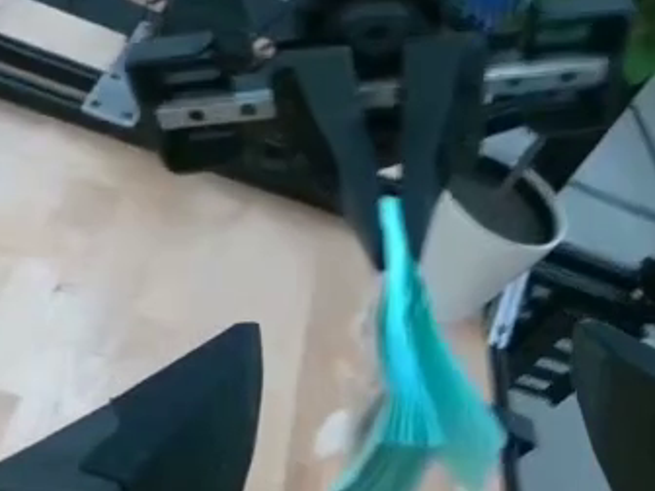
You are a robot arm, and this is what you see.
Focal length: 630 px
distance from camera to point x=322, y=78: 21.4 centimetres
camera range to point x=357, y=312: 59.2 centimetres
point x=429, y=320 distance from lens: 16.6 centimetres
farthest of point x=650, y=119 and point x=363, y=275: point x=650, y=119
point x=75, y=197 depth: 56.3 centimetres
sensor-to-point x=84, y=353 distance: 46.9 centimetres
